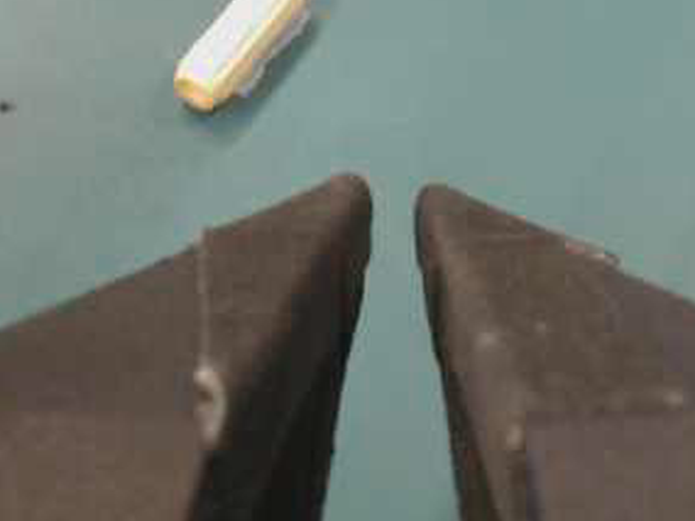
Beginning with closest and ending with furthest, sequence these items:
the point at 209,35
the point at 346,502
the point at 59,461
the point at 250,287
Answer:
the point at 59,461
the point at 250,287
the point at 346,502
the point at 209,35

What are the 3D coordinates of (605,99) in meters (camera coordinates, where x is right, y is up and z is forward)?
(0.038, 0.023, 0.229)

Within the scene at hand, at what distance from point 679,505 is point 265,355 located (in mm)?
35

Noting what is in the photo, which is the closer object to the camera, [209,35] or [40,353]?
[40,353]

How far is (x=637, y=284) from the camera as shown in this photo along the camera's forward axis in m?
0.114

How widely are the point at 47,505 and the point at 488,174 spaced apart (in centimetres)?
14.1

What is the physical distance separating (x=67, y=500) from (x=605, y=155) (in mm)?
151

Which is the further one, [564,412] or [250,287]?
[250,287]

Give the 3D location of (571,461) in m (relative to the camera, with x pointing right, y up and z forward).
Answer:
(0.013, -0.011, 0.090)

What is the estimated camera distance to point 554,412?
9.5 centimetres

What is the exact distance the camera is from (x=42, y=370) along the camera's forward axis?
102 millimetres

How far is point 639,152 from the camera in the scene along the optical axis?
22.5 centimetres

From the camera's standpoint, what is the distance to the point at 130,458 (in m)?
0.091

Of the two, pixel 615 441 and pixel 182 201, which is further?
pixel 182 201

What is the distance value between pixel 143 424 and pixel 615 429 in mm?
27

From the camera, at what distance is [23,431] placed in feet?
0.303

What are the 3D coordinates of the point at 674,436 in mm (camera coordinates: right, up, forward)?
(18, -10, 87)

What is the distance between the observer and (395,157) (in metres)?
0.218

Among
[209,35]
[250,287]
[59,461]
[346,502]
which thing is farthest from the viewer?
[209,35]

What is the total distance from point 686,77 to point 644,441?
0.155 meters

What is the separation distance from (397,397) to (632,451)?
115 millimetres

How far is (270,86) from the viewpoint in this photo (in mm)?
220

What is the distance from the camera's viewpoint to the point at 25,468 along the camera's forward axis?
8.8cm
